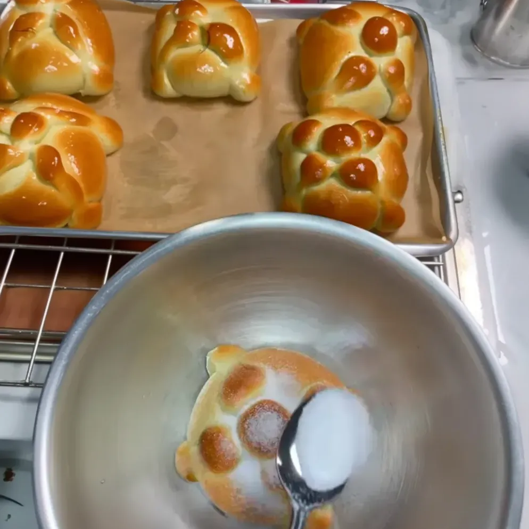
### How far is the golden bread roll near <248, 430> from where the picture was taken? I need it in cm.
53.5

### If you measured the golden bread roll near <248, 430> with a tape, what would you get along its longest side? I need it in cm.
12.0

